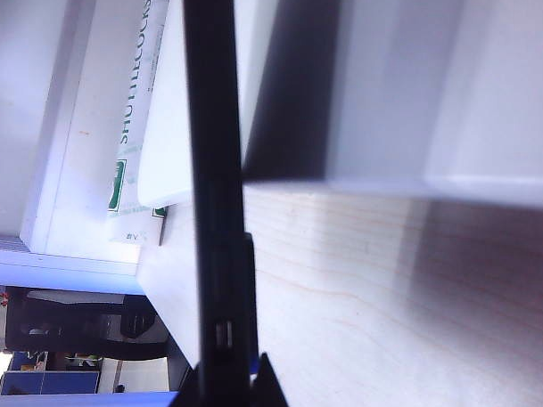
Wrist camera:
(1) Find the distance between the point at x=322, y=195 and the camera.
Solution: roughly 8.6in
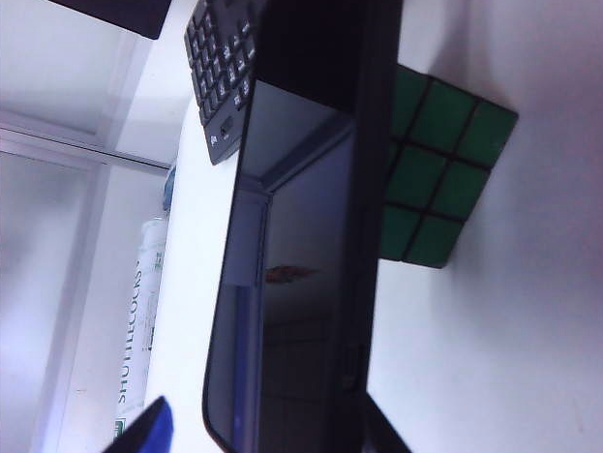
(2) Find the distance between the point at x=96, y=332 and the camera.
Solution: roughly 28.5in
